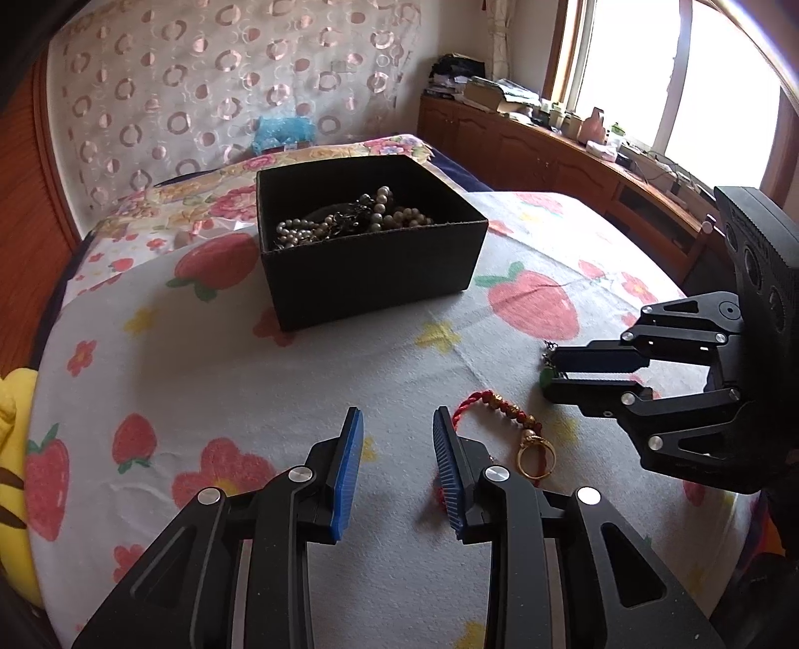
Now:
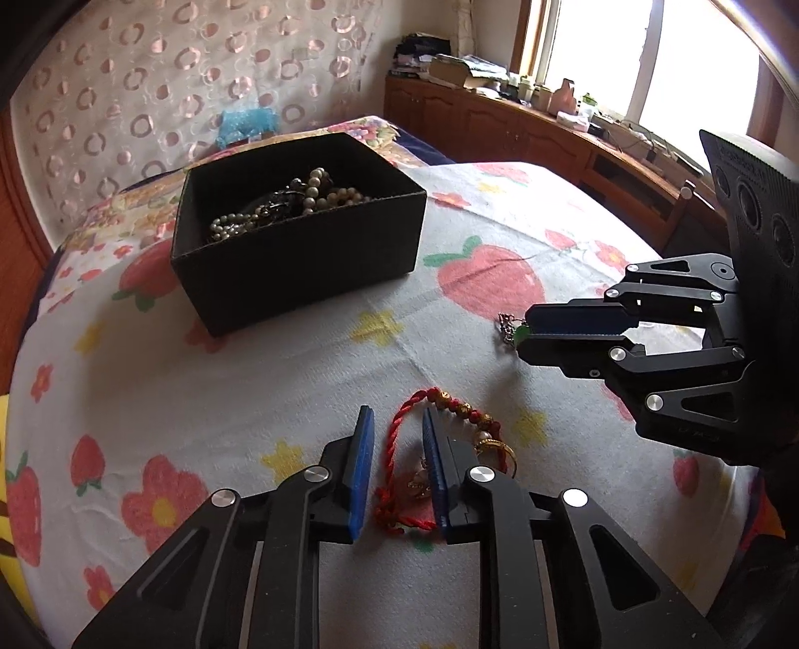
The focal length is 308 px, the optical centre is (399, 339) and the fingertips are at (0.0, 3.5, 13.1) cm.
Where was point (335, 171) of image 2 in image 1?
[398, 191]
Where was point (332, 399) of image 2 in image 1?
[400, 395]
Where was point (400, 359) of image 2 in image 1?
[458, 364]
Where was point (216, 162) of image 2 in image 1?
[284, 169]
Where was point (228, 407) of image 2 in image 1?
[300, 397]
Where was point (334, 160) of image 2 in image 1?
[398, 181]
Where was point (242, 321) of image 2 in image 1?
[314, 320]
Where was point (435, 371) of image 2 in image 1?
[488, 377]
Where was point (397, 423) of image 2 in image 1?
[457, 419]
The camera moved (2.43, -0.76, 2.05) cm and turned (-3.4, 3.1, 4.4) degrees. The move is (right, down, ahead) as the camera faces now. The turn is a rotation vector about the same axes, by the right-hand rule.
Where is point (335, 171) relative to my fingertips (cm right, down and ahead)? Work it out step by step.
Match in image 1: (398, 191)
Lens distortion: too large to triangulate
Estimated depth ≈ 21.6 cm
Right of the camera ≈ -5.1 cm
Down from the camera ≈ -13.4 cm
Offset = (right, down, depth) - fingertips = (-5.1, -13.4, 21.6) - (0.0, 3.5, 13.1) = (-5.1, -16.9, 8.5) cm
Is that point where the fingertips would close? no
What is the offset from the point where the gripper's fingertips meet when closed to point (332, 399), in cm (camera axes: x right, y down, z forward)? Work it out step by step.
Match in image 1: (400, 395)
Lens distortion: small
Without the rotation = (400, 395) rotated by (3.4, -3.1, -4.4) degrees = (387, 377)
Shift in x = 387 - 332 = 55 px
Pixels from centre = 387 - 399 = -12 px
Depth = (focal length · move right - pixels from centre · move ahead) / shift = (308 · 2.43 - (-12) · 2.05) / 55 = (748.44 - (-24.6)) / 55 = 773.04 / 55 = 14.1 cm
Right of the camera = (x - centre x) · depth / focal length = (332 - 399) · 14.1 / 308 = -3.1 cm
Down from the camera = (y - centre y) · depth / focal length = (399 - 339) · 14.1 / 308 = 2.7 cm
Offset = (right, down, depth) - fingertips = (-3.1, 2.7, 14.1) - (0.0, 3.5, 13.1) = (-3.1, -0.8, 1.0) cm
Is that point where the fingertips would close? maybe
